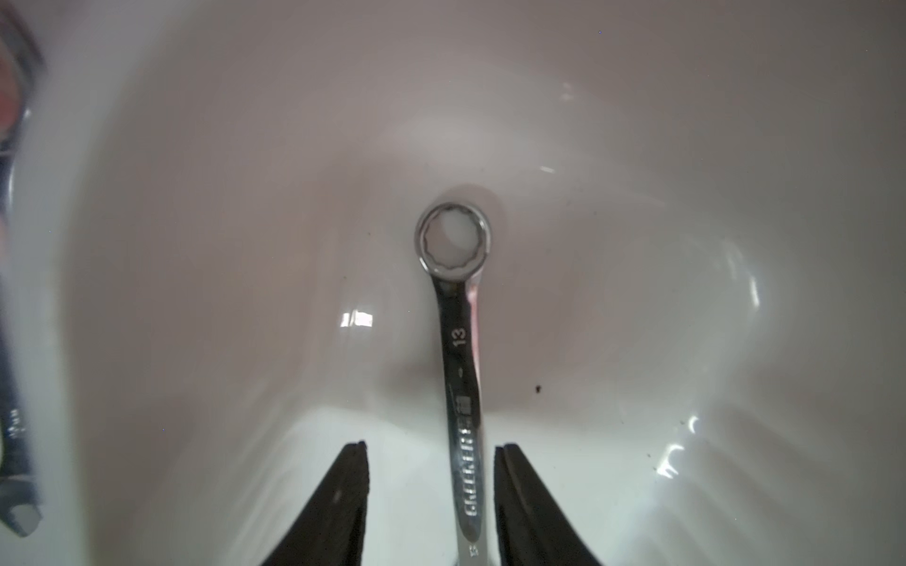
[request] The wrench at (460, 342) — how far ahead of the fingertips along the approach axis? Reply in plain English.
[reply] Looks like 2.8 cm.
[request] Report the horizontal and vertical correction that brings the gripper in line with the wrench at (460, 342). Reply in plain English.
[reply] 0.6 cm right and 2.1 cm up, roughly.
